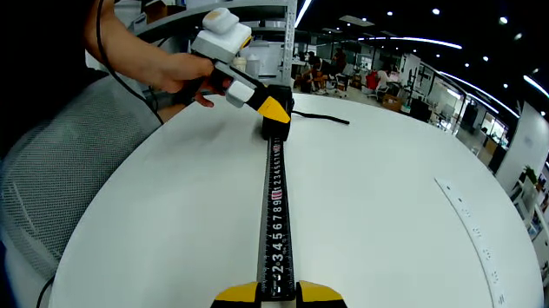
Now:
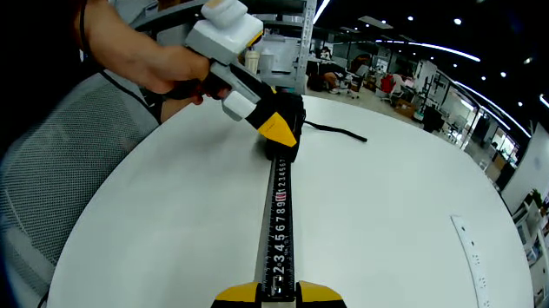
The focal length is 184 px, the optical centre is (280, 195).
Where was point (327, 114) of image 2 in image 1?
[315, 105]
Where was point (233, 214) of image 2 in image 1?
[239, 178]
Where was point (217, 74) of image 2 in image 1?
[221, 69]
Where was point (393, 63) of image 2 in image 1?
[376, 60]
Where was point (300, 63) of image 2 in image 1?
[285, 66]
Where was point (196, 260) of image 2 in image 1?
[210, 213]
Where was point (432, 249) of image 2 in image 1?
[418, 201]
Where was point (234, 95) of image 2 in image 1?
[236, 83]
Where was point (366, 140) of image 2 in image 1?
[351, 124]
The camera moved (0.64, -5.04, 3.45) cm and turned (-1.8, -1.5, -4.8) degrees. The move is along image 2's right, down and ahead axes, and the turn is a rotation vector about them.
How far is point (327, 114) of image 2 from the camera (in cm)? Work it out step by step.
In image 1: (315, 105)
Lens distortion: too large to triangulate
Estimated depth ≈ 40.6 cm
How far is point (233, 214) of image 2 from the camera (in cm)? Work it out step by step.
In image 1: (239, 178)
Lens distortion: small
Corrected for the turn = (239, 178) rotated by (1.8, 1.5, 4.8) degrees = (246, 169)
Disparity in y = 169 − 214 = -45 px
Pixels from centre = 169 − 195 = -26 px
Depth = (focal length × move down − pixels from centre × move ahead) ÷ disparity = (184 × (-5.04) − (-26) × 3.45) ÷ (-45) = (-927.36 − (-89.7)) ÷ (-45) = -837.66 ÷ (-45) = 18.6 cm
